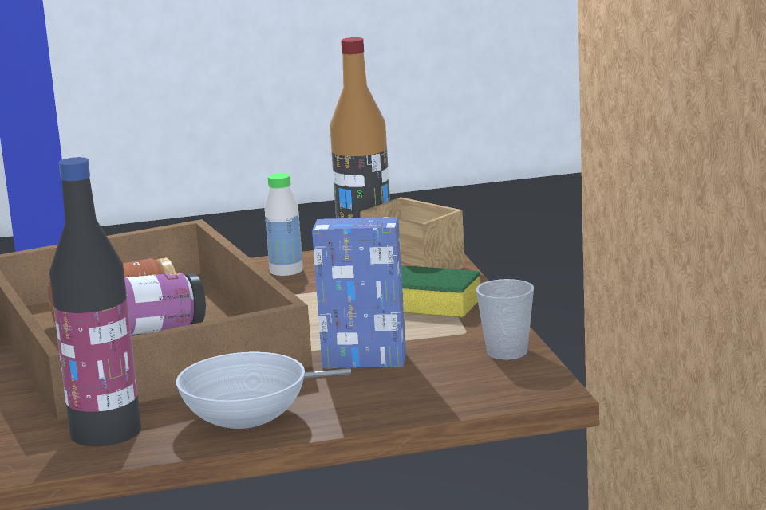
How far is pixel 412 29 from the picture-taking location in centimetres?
496.9

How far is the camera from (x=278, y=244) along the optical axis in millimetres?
2246

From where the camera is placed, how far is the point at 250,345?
190.4 cm

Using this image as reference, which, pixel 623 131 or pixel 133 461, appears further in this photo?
pixel 623 131

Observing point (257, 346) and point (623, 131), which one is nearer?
point (257, 346)

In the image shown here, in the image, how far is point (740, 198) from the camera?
73.96 inches

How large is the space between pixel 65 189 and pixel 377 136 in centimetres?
63.8

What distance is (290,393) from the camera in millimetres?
1764

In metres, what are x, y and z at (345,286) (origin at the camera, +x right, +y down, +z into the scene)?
(-0.042, 0.036, 1.898)

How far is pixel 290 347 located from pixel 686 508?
59.8cm

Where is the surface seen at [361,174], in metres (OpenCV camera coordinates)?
(-0.028, -0.109, 2.255)

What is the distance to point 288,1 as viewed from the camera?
4.869 m

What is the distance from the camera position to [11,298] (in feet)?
6.572

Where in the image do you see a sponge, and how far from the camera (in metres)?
(439, 291), 2.064 metres

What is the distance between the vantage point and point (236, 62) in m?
4.892

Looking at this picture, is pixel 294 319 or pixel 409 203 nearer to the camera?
pixel 294 319

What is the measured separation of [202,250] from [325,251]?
404mm

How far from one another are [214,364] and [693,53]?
664 millimetres
